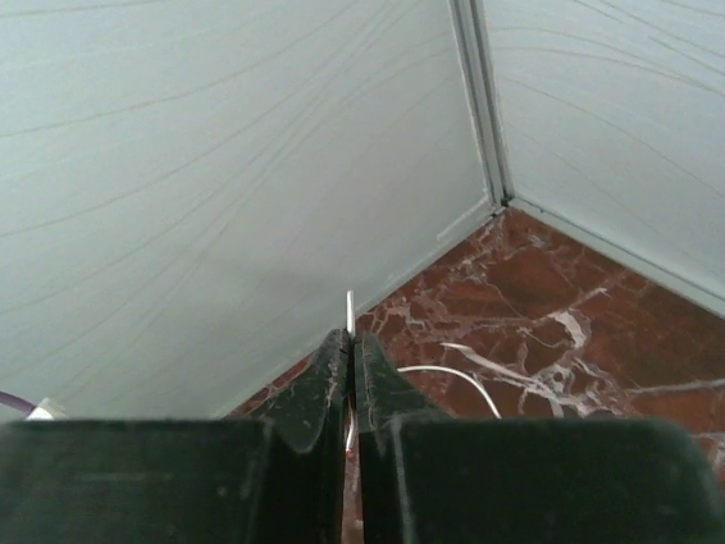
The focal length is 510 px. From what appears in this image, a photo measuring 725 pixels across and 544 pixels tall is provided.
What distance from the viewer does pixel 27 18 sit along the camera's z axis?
44.5cm

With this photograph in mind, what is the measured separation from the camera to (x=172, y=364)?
716 millimetres

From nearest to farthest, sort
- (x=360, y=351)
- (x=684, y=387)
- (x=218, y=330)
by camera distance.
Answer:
1. (x=360, y=351)
2. (x=684, y=387)
3. (x=218, y=330)

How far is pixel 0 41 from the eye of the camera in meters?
0.44

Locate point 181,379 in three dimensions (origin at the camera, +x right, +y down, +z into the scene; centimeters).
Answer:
(-26.8, 15.9, 73.7)

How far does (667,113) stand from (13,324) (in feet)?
2.49

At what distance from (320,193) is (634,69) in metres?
0.40

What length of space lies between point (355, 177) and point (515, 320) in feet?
0.98

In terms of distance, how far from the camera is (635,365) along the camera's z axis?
582 millimetres

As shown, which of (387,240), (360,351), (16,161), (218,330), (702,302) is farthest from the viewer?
(387,240)

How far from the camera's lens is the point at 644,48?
49.9 cm

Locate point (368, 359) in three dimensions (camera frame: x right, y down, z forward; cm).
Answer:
(0.1, 2.0, 11.4)

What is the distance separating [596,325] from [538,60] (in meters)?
0.34

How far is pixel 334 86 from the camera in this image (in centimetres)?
63.2

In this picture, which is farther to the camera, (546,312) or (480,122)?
(480,122)

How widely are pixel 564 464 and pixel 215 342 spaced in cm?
74.7

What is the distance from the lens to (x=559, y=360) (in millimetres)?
619

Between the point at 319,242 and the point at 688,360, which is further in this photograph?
the point at 319,242

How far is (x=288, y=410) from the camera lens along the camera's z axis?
8.4 centimetres

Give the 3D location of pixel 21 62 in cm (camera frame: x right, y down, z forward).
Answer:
(-31.5, -19.4, 45.8)

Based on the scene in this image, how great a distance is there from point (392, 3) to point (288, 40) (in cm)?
14.4

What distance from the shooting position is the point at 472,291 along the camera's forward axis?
740mm

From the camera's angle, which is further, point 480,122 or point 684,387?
point 480,122
